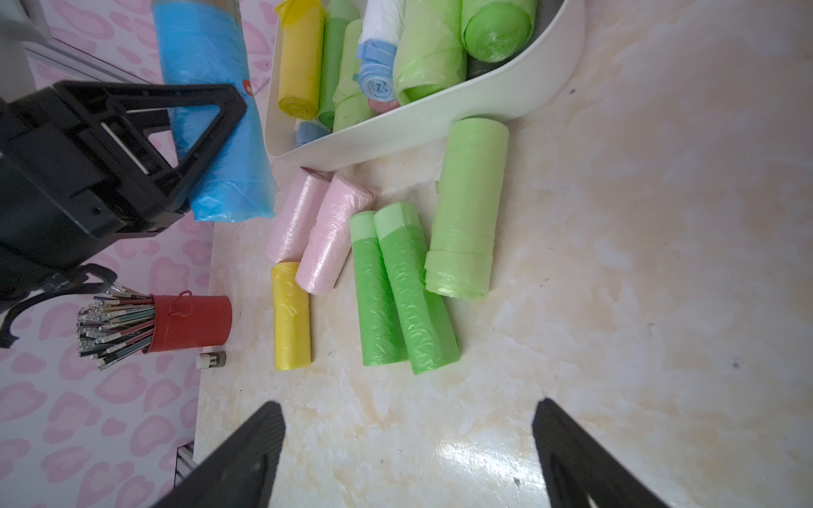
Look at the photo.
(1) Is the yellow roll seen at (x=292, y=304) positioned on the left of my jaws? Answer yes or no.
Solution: yes
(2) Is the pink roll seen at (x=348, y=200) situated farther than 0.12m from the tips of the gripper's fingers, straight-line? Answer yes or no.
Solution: yes
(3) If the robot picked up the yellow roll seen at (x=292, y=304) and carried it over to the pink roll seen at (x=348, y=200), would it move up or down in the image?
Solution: up
